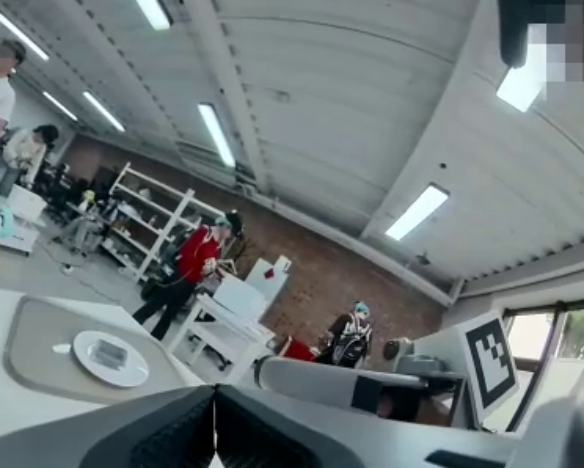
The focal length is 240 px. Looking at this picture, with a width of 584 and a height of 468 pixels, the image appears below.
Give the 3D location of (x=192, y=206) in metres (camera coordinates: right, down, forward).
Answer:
(-1.863, -0.568, 4.279)

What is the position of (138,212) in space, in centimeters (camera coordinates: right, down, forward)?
(-302.4, -51.5, 413.8)

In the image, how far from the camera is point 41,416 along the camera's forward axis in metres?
0.12

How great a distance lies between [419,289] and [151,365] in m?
4.50

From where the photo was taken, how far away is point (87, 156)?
431.6cm

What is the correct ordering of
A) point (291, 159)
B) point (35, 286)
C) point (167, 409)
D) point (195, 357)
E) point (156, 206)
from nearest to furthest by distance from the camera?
1. point (167, 409)
2. point (35, 286)
3. point (195, 357)
4. point (291, 159)
5. point (156, 206)

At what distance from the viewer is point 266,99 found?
263.0cm

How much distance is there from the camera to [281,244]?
4312 mm

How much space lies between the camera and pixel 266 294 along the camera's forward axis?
3.47 metres

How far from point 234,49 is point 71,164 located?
16.037 ft

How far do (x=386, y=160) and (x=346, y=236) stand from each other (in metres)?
1.58

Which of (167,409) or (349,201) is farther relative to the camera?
(349,201)

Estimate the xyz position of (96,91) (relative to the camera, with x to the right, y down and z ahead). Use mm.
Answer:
(-3723, -3186, 3525)

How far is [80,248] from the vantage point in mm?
2693

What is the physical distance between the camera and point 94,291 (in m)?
2.01

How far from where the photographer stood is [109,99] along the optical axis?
3730mm

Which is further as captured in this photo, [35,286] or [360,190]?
[360,190]

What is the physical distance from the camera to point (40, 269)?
1.49 metres

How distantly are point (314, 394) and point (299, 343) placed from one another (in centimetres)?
350.6

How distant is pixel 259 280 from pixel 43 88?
606.7 centimetres

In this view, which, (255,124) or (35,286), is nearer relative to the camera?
(35,286)

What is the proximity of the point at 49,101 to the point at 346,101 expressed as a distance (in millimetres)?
5940

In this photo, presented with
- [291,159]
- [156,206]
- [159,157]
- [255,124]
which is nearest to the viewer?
[255,124]
